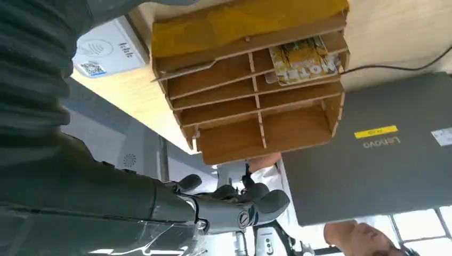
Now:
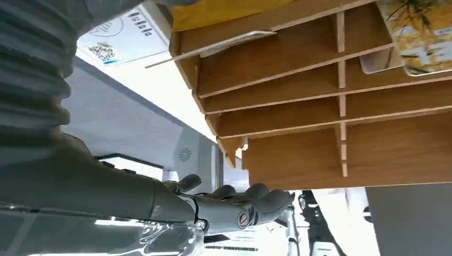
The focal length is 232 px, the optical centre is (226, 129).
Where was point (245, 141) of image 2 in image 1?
[197, 131]
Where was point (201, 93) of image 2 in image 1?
[171, 96]
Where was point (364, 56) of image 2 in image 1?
[266, 73]
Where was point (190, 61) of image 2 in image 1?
[163, 76]
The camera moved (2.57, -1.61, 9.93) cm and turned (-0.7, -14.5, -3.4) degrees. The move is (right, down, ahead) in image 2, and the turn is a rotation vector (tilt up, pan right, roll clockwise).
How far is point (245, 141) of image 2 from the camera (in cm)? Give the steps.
Same point in image 1: (197, 131)
Lens distortion: small
Without the rotation = (197, 131) rotated by (0.7, 14.5, 3.4) degrees = (256, 128)
Shift in y = 128 - 141 = -13 px
Pixels from centre = 128 - 129 = -1 px
Depth = (focal length * move down - pixels from centre * move ahead) / shift = (232 * (-1.61) - (-1) * 9.93) / (-13) = (-373.52 - (-9.93)) / (-13) = -363.59 / (-13) = 28.0 cm
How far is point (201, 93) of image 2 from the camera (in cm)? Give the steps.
Same point in image 1: (171, 96)
Lens distortion: small
Without the rotation = (171, 96) rotated by (0.7, 14.5, 3.4) degrees = (233, 93)
Shift in x = 233 - 201 = 32 px
Pixels from centre = 233 - 226 = 7 px
Depth = (focal length * move right - pixels from centre * move ahead) / shift = (232 * 2.57 - 7 * 9.93) / 32 = (596.24 - 69.51) / 32 = 526.73 / 32 = 16.5 cm
